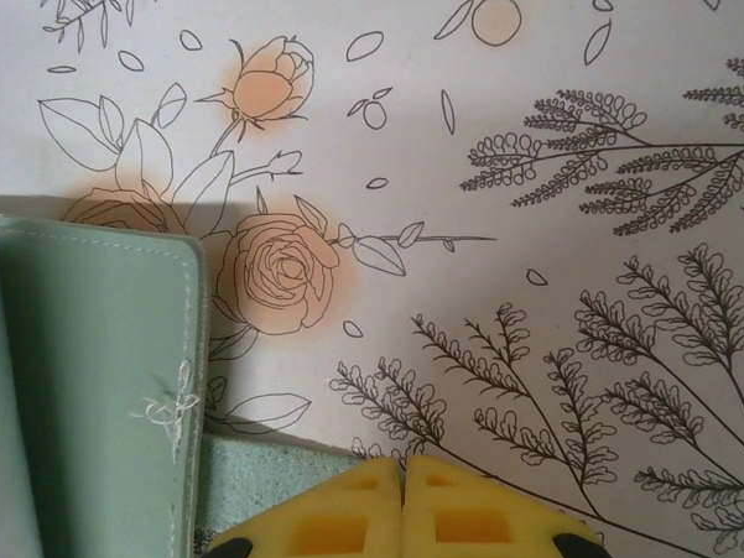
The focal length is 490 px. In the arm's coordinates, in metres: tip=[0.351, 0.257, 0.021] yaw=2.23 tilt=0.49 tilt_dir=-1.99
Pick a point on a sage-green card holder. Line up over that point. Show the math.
Sage-green card holder: at (103, 303)
Going straight down, the gripper lands at: (407, 470)
Error right in the picture ~ -0.066 m
Error up in the picture ~ 0.034 m
Picture right, in the arm's axes = (cos(yaw), sin(yaw)) = (cos(2.23), sin(2.23)) = (-0.612, 0.790)
Picture up, in the arm's axes = (-sin(yaw), cos(yaw)) = (-0.790, -0.612)
Move = error right * picture right + error up * picture up = -0.066 * (-0.612, 0.790) + 0.034 * (-0.790, -0.612) = (0.014, -0.073) m
New position = tip + move = (0.351, 0.257) + (0.014, -0.073) = (0.365, 0.184) m
Distance to move = sqrt(0.014**2 + (-0.073)**2) = 0.074 m
Lined up before moving (within 0.02 m)? 0.074 >= 0.02, so no
